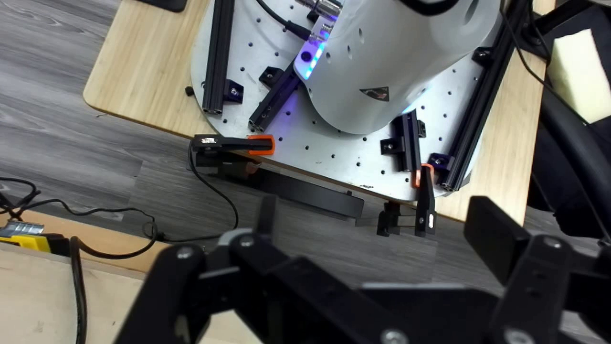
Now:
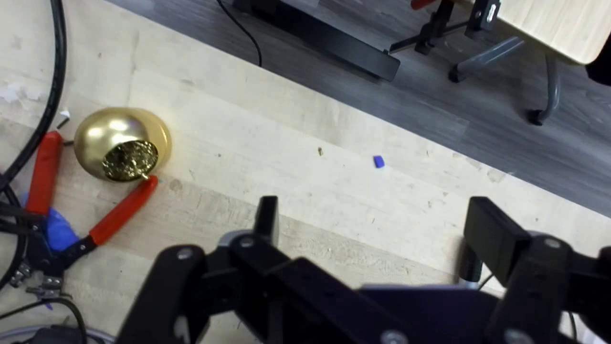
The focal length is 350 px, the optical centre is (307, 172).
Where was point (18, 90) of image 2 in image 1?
out of view
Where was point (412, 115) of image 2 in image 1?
[384, 244]
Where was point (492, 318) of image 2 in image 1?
on the gripper
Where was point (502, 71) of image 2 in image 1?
hidden
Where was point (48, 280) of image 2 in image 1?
out of view
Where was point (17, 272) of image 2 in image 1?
out of view
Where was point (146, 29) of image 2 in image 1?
hidden
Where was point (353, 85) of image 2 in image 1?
[325, 225]
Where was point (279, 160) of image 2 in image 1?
out of view
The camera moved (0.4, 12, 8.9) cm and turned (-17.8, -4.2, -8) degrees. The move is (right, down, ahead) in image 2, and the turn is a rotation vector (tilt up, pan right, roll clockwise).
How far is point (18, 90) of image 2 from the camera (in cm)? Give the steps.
In image 1: out of view, so can't triangulate
Depth ≈ 32.5 cm
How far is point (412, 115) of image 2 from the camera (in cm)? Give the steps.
In image 1: (384, 244)
Lens distortion: small
With the camera's turn undone = (384, 244) rotated by (17.8, 4.2, 8) degrees = (406, 147)
Disparity in y = 147 - 115 = 32 px
Pixels from centre = 147 - 172 = -25 px
Depth = (focal length · move down - pixels from centre · move ahead) / disparity = (350 · 12 - (-25) · 8.9) / 32 = (4200 - (-222.5)) / 32 = 4422.5 / 32 = 138.2 cm
